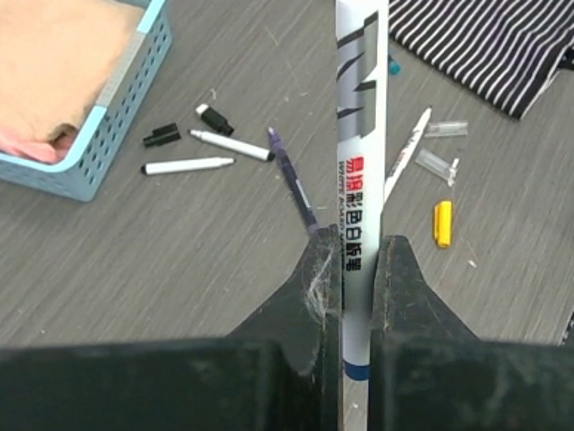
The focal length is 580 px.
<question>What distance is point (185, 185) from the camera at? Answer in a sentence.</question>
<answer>The estimated depth of point (185, 185) from the camera is 54.4 cm.</answer>
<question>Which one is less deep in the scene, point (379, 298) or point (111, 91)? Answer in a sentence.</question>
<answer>For point (379, 298) versus point (111, 91), closer to the camera is point (379, 298).</answer>
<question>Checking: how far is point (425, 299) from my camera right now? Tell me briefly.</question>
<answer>The camera's distance to point (425, 299) comes out to 9.9 cm.</answer>
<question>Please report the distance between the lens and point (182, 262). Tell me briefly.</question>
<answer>The picture puts point (182, 262) at a depth of 51.6 cm.</answer>
